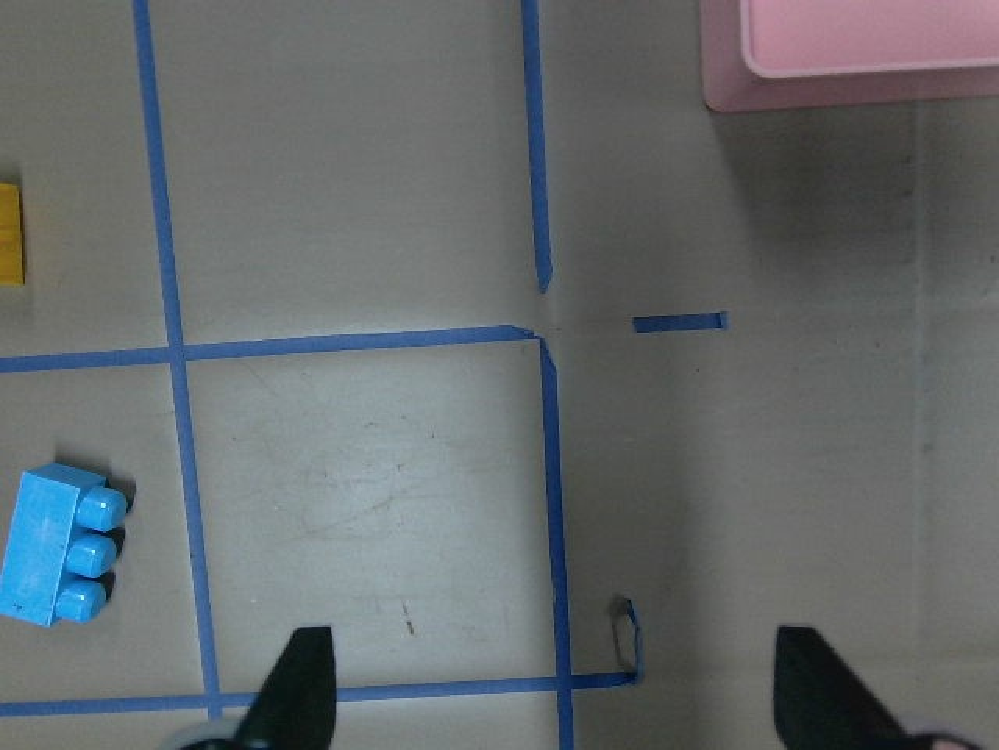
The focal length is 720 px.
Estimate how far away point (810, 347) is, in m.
0.465
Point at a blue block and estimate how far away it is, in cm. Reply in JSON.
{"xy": [53, 561], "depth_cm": 45.4}
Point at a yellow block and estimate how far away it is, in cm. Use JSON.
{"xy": [11, 246], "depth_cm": 45.2}
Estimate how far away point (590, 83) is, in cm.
44.9
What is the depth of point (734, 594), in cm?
48.3
